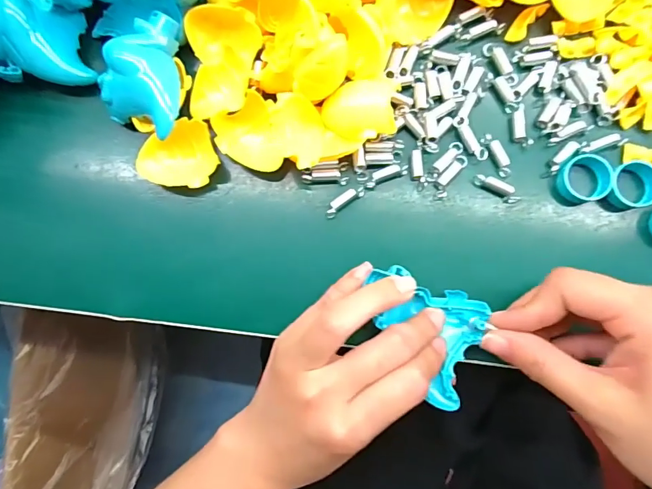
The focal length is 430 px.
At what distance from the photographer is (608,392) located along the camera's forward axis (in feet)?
0.59

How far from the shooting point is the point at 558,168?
241 mm

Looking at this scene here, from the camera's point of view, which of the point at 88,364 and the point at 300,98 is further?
the point at 88,364

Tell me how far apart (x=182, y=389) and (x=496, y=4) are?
79.0 cm

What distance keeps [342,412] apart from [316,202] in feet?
0.39

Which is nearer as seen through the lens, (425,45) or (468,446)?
(425,45)

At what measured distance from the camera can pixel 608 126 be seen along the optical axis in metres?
0.25

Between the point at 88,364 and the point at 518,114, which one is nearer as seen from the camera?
the point at 518,114

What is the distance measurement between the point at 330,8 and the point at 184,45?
0.09m

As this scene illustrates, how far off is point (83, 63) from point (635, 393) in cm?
33.6

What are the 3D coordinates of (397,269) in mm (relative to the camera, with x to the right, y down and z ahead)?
(36, 12, 216)

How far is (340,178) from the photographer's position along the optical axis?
25.1 centimetres

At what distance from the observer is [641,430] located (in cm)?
16.8

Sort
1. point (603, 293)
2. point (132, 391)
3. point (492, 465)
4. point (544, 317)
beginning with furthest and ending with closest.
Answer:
point (132, 391), point (492, 465), point (544, 317), point (603, 293)

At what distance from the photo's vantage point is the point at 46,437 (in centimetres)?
59.5

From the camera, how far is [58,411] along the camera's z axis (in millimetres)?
605

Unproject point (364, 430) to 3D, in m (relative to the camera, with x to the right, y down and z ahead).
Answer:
(0.017, 0.084, 0.195)

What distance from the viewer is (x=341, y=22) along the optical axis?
24.7cm

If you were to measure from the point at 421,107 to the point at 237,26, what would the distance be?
0.12 m

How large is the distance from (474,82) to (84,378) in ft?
2.15

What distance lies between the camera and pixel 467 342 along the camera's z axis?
0.23 m

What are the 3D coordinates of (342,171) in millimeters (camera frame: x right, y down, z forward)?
(10, -44, 252)

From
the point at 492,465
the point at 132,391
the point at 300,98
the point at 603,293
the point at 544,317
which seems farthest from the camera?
the point at 132,391
